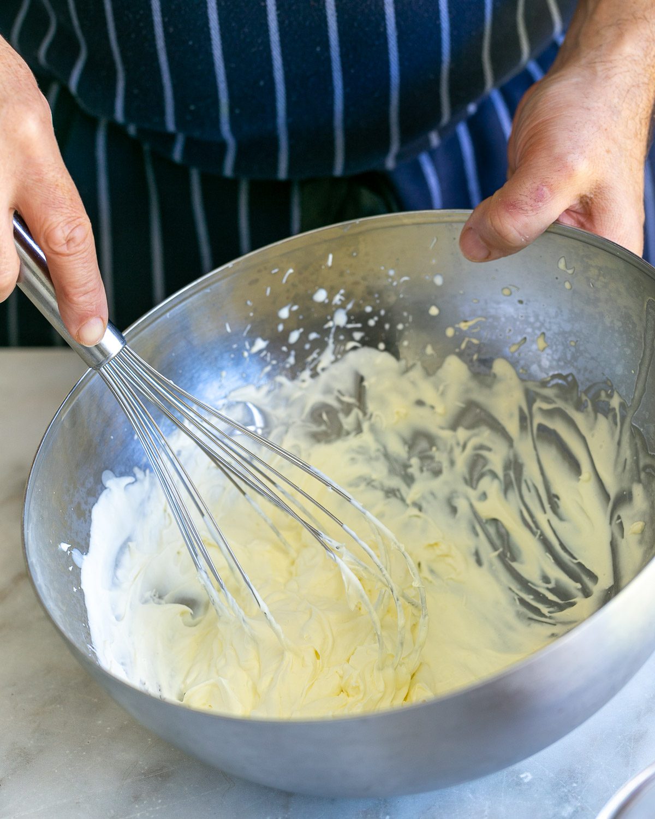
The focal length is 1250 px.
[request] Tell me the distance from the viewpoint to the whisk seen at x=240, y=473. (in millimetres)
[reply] 453mm.
